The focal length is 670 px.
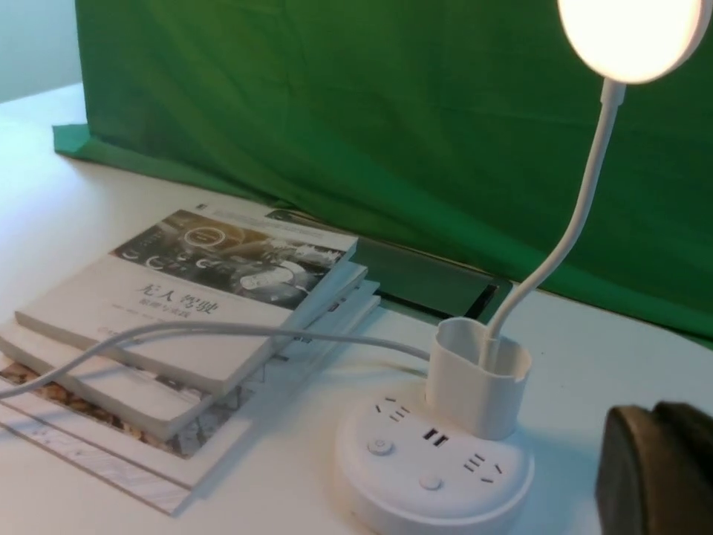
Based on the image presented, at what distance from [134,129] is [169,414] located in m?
0.491

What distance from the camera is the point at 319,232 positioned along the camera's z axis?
64.9 cm

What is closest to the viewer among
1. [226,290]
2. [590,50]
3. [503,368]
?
[590,50]

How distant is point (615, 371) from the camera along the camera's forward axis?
562 millimetres

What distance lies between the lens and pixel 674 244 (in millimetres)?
592

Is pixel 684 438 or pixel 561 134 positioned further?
pixel 561 134

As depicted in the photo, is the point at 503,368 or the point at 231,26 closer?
the point at 503,368

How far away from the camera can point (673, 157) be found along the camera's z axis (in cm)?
56.6

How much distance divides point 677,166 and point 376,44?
0.300m

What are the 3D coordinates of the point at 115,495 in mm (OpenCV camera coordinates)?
(-150, 143, 430)

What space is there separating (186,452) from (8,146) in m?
0.613

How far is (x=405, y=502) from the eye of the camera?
399 mm

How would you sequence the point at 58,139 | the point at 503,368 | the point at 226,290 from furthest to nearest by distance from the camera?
the point at 58,139, the point at 226,290, the point at 503,368

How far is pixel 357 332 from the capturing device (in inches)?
23.01

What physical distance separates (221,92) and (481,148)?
1.008 ft

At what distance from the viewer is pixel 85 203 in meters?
0.768

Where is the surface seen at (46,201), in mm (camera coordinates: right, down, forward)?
(-341, -72, 766)

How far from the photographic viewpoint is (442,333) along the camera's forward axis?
45.5 cm

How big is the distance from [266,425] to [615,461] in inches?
15.71

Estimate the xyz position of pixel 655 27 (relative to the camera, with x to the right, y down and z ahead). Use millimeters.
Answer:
(139, -112, 310)

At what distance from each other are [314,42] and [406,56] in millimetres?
103

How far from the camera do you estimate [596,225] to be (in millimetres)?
618

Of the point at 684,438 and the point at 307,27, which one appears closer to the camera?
the point at 684,438
